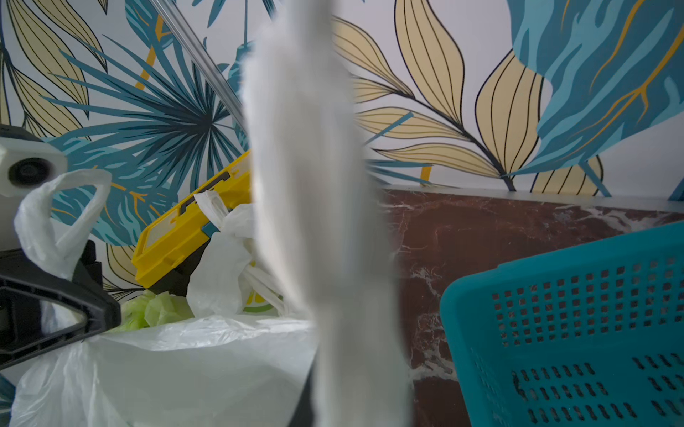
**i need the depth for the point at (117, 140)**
550 mm

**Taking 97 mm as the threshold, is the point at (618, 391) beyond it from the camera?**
yes

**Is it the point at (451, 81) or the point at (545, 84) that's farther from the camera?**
the point at (451, 81)

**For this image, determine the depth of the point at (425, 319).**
329 mm

